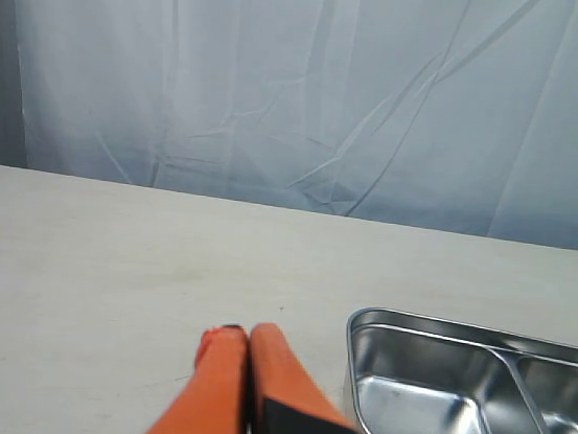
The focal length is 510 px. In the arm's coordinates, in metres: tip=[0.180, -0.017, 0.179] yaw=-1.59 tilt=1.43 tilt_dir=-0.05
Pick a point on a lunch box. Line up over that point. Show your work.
Lunch box: at (431, 418)
Where the gripper would land: below the picture
Error right in the picture ~ 0.185 m
Error up in the picture ~ 0.187 m
Picture right, in the arm's axes = (cos(yaw), sin(yaw)) = (cos(-1.59), sin(-1.59)) = (-0.019, -1.000)
Picture up, in the arm's axes = (-sin(yaw), cos(yaw)) = (1.000, -0.019)
Move = error right * picture right + error up * picture up = 0.185 * (-0.019, -1.000) + 0.187 * (1.000, -0.019) = (0.183, -0.189) m
New position = tip + move = (0.180, -0.017) + (0.183, -0.189) = (0.363, -0.206) m
Length of the move = sqrt(0.183**2 + (-0.189)**2) = 0.263 m
Lined up before the move (within 0.02 m)? 0.263 >= 0.02, so no
